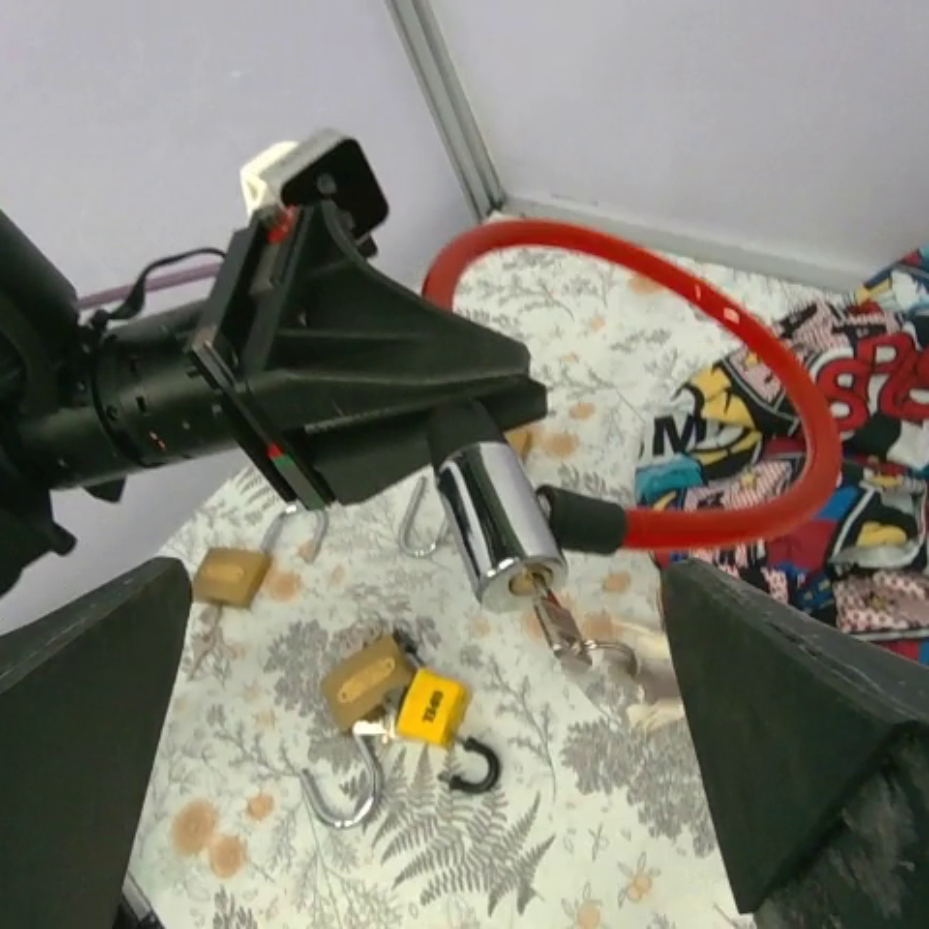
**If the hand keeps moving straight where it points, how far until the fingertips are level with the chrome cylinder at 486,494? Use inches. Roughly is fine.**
2 in

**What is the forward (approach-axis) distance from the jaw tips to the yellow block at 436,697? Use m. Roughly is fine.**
0.17 m

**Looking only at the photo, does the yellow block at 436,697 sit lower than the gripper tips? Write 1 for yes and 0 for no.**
1

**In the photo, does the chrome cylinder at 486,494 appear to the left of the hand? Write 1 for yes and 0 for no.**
0

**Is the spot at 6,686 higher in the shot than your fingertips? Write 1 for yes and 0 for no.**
0

